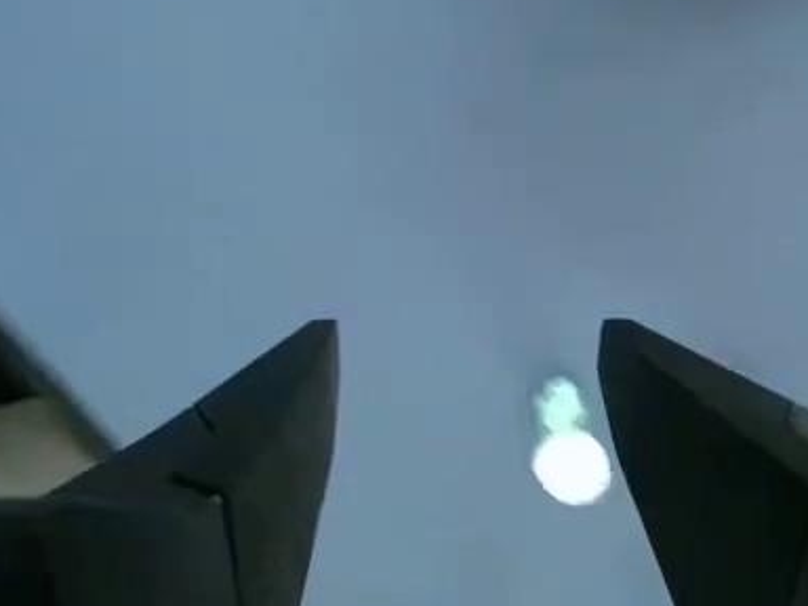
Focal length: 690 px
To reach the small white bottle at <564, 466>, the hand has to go right.
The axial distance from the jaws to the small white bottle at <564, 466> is 124 mm.
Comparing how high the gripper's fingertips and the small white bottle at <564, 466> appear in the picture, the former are higher.
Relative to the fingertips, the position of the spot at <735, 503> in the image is lower.
